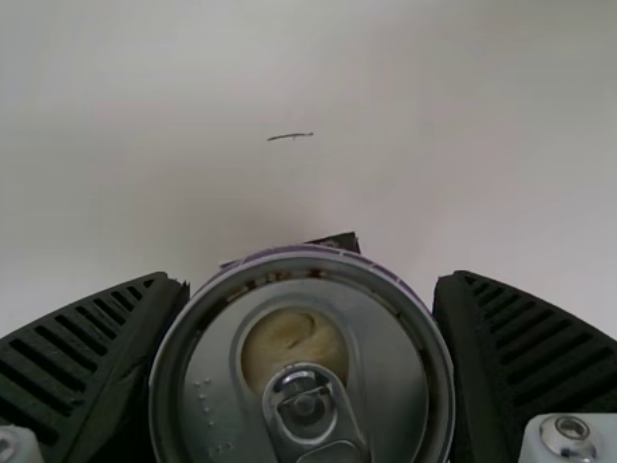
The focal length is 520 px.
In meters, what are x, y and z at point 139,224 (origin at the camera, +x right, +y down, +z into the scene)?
(-0.085, -0.004, 0.273)

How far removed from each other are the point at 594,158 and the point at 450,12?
109mm

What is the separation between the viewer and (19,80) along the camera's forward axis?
0.935 ft

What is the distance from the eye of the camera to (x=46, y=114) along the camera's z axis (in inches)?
11.11

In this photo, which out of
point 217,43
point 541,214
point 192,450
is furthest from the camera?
point 217,43

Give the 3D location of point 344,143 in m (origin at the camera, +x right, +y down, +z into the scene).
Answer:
(0.019, -0.045, 0.271)

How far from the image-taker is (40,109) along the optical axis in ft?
0.928

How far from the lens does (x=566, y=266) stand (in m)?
0.257

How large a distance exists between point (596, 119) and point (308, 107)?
0.497 feet

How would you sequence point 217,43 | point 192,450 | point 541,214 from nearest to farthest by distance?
point 192,450, point 541,214, point 217,43

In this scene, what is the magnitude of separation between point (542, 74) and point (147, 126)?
0.686ft

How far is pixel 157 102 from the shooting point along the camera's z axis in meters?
0.279

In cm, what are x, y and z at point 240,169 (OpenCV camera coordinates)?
(-3.5, -3.2, 27.3)

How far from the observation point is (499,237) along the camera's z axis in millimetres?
261

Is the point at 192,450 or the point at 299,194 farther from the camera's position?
the point at 299,194

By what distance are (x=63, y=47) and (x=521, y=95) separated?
0.797 ft

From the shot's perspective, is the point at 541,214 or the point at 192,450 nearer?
the point at 192,450

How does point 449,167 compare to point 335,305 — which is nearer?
point 335,305

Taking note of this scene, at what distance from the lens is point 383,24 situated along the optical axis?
0.906 ft

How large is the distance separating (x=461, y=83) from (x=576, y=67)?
63 mm

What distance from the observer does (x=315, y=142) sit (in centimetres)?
27.2

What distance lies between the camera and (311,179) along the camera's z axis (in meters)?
0.270

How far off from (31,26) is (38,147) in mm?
66
